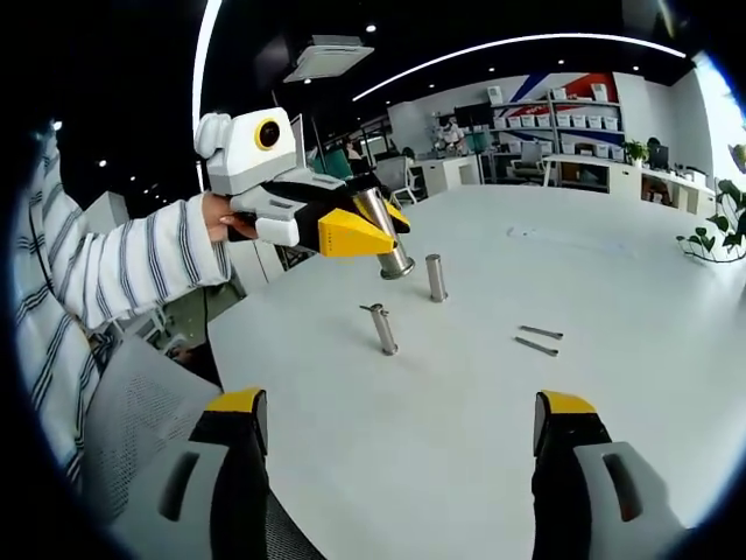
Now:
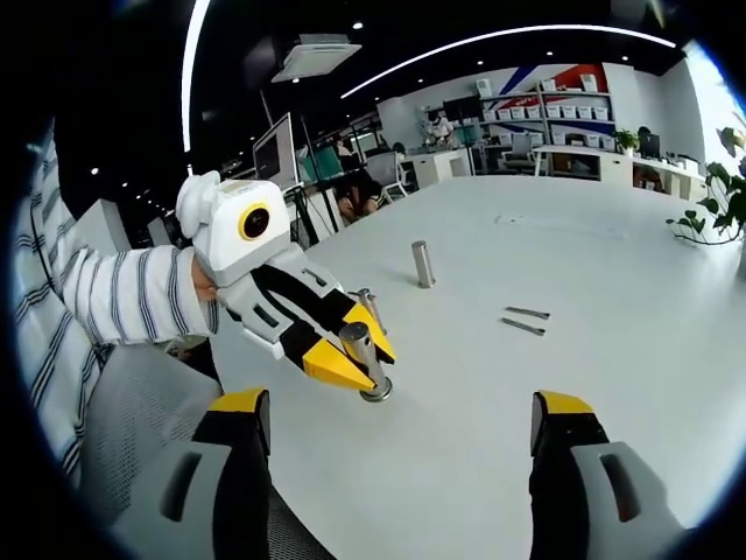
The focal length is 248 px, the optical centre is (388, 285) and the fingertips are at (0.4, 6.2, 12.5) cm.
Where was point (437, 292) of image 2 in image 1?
[449, 306]
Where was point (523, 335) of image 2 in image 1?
[536, 355]
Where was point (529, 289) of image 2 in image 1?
[539, 306]
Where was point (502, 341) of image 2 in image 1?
[515, 360]
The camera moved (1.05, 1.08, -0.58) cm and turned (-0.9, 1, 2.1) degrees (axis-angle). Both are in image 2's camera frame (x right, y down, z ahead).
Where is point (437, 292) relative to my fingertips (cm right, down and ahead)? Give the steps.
Same point in image 1: (449, 306)
Lens distortion: small
Without the rotation = (449, 306) rotated by (0.9, -1, -2.1) degrees = (445, 300)
Disparity in x = 445 - 437 = 8 px, too small to triangulate
Estimated depth ≈ 33.3 cm
Right of the camera = (x - centre x) × depth / focal length = (437 - 388) × 33.3 / 248 = 6.6 cm
Down from the camera = (y - centre y) × depth / focal length = (292 - 285) × 33.3 / 248 = 0.9 cm
From the fingertips = (right, down, depth) - fingertips = (6.6, 0.9, 33.3) - (0.4, 6.2, 12.5) = (6.2, -5.3, 20.8) cm
Between the fingers? no
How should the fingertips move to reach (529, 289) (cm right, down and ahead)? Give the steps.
Same point in image 1: (539, 306)
Lens distortion: too large to triangulate
Estimated depth ≈ 28.1 cm
Right of the camera ≈ 18.0 cm
Down from the camera ≈ 0.6 cm
From the fingertips = (right, down, depth) - fingertips = (18.0, 0.6, 28.1) - (0.4, 6.2, 12.5) = (17.6, -5.6, 15.6) cm
Between the fingers? no
